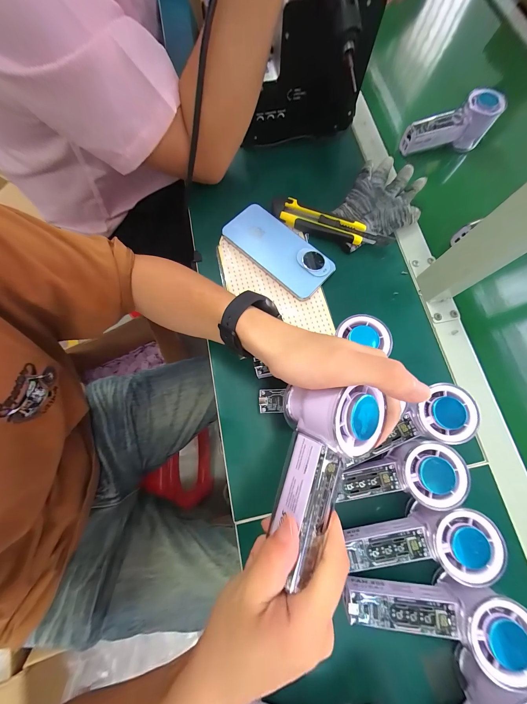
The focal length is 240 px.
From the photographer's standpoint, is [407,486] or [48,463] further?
[48,463]

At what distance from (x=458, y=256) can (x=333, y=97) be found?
1.006ft

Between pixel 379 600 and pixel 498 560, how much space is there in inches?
4.25

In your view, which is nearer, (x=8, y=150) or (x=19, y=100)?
(x=19, y=100)

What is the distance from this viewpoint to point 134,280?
29.1 centimetres

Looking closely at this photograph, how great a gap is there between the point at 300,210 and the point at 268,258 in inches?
3.58

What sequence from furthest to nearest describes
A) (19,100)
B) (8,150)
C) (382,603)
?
(8,150)
(19,100)
(382,603)

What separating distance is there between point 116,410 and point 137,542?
222 mm

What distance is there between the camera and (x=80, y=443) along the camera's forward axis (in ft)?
1.25

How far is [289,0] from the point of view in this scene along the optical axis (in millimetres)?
273

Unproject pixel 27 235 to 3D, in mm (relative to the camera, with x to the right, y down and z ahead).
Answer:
(-217, -107, 225)

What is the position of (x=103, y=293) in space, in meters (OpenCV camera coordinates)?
(-0.185, -0.067, 0.282)

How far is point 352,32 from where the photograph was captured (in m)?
0.26

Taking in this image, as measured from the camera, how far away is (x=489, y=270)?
0.914 feet

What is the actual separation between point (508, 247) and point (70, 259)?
450mm

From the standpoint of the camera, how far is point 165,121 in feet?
0.92

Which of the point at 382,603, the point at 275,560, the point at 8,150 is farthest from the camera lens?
the point at 8,150

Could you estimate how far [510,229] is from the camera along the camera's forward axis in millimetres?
241

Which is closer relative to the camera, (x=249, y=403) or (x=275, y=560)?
(x=275, y=560)

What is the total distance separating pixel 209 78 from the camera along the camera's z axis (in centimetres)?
22.7

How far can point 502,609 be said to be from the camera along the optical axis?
0.20 m

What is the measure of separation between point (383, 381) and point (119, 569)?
500 millimetres

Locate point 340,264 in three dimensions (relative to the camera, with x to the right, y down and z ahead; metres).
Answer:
(0.113, -0.127, 0.358)
